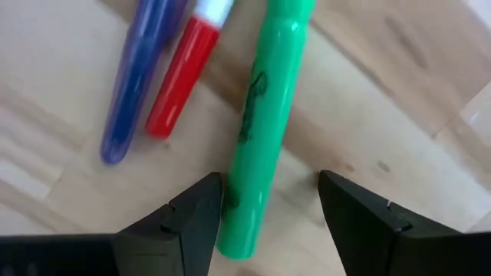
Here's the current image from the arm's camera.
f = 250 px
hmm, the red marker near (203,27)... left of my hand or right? Left, as far as I can tell.
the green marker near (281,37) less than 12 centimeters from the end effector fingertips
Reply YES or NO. YES
